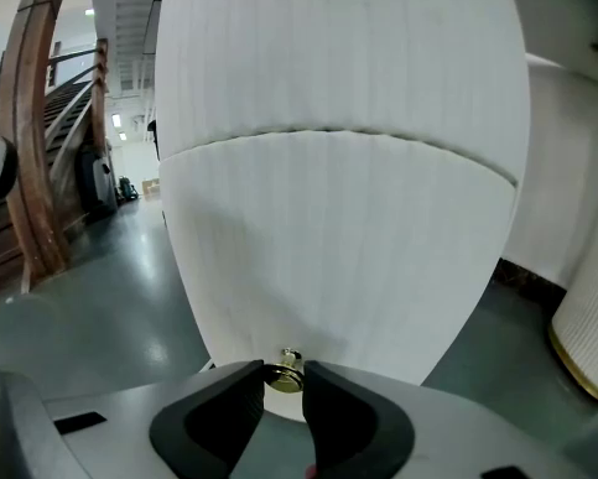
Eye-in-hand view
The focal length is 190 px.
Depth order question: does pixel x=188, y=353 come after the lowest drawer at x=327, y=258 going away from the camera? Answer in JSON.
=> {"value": true}
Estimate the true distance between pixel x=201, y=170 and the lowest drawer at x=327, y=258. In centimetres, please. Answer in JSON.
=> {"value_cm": 8.0}
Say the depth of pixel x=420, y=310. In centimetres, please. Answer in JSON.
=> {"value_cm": 9.0}
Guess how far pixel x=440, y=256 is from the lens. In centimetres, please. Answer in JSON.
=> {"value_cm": 8.0}
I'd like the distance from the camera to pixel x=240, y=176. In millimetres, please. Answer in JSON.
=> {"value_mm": 85}
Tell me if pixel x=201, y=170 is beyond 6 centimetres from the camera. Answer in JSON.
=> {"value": true}
